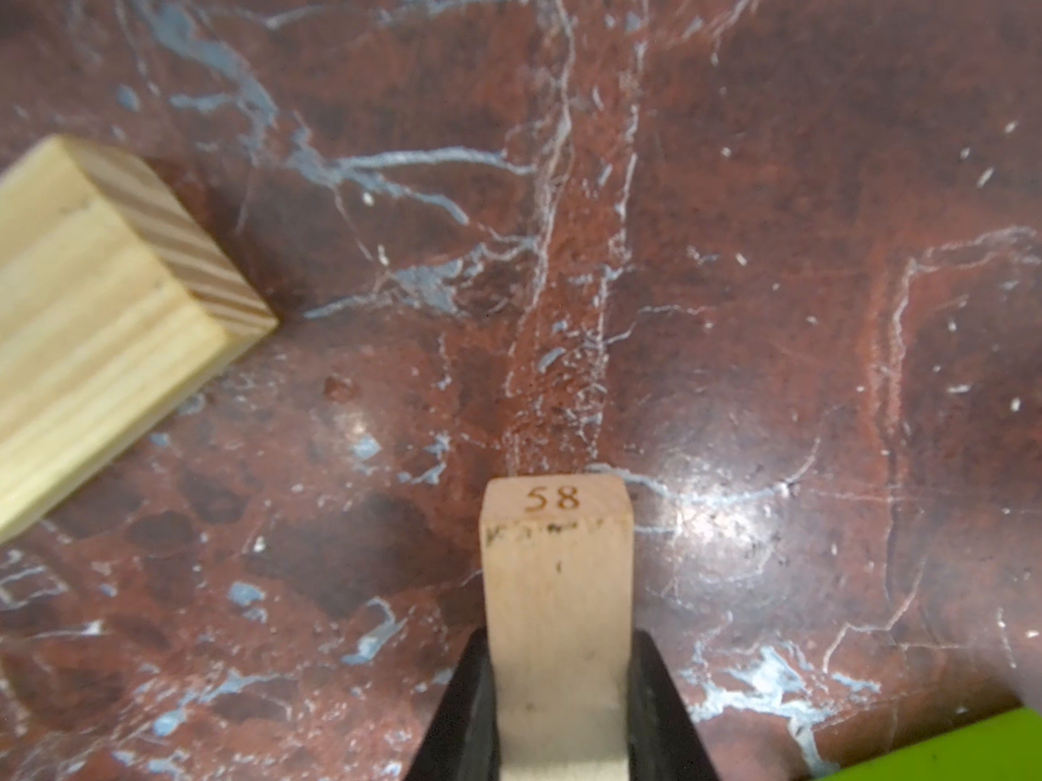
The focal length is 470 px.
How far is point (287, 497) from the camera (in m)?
0.086
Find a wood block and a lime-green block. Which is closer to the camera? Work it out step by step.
Wood block: at (555, 526), depth ≈ 7.5 cm
Lime-green block: at (1000, 766), depth ≈ 10.6 cm
Comparison: 7.5 < 10.6
Closer: wood block
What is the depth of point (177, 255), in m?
0.065
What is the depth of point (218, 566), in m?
0.089
